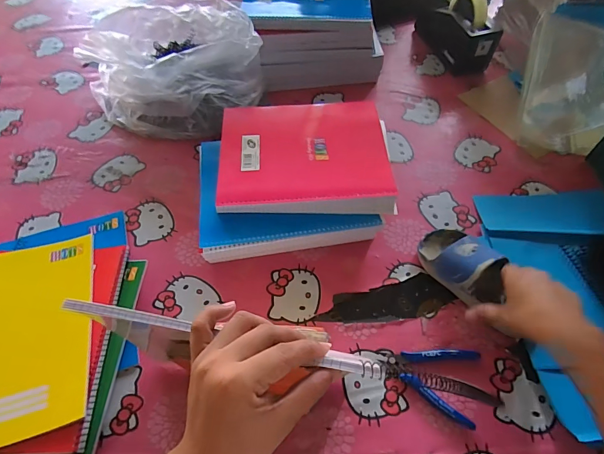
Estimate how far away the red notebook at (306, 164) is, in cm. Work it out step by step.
Edges: (219, 161), (390, 163)
Real size across the line of sight: about 26.1 cm
Size in the image = sqrt((390 - 219)^2 + (163 - 161)^2) = 171 px
Focal length: about 360 px
Depth = focal length * real size / size in the image = 360 * 26.1 / 171 = 54.9 cm
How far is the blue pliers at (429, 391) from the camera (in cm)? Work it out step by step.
Edges: (387, 357), (480, 357)
Real size across the line of sight: about 11.4 cm
Size in the image = 480 - 387 = 93 px
Depth = focal length * real size / size in the image = 360 * 11.4 / 93 = 44.1 cm
